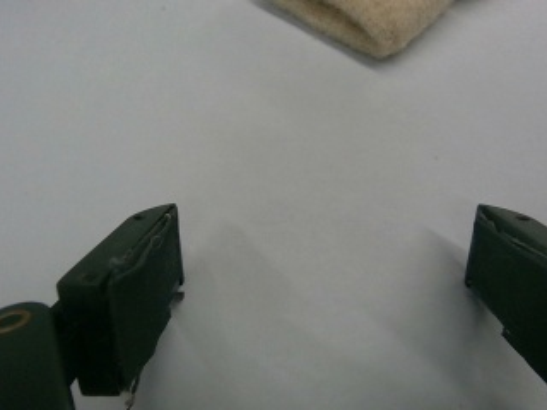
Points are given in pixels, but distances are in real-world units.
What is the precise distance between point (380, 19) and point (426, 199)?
2.67 inches

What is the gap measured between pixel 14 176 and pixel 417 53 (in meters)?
0.15

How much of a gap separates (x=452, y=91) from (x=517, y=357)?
9.2 cm

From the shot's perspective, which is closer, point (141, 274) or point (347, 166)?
point (141, 274)

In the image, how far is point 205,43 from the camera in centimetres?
15.1

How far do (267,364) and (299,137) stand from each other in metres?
0.07

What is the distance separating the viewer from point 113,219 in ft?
0.38

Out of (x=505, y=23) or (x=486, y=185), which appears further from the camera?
(x=505, y=23)

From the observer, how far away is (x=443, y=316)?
3.79 inches

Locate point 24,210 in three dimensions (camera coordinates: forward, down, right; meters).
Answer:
(0.118, 0.002, -0.076)

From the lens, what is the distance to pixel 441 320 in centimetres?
9.6

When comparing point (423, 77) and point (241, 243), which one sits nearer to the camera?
point (241, 243)

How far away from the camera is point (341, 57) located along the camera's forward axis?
5.70 inches

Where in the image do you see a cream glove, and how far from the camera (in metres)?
(368,21), 0.133 metres

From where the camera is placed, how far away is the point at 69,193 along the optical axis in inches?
4.72

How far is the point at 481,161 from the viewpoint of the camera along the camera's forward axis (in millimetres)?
119

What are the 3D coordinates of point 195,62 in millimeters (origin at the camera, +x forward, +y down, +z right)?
(146, -56, -30)

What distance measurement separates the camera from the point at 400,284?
101 mm
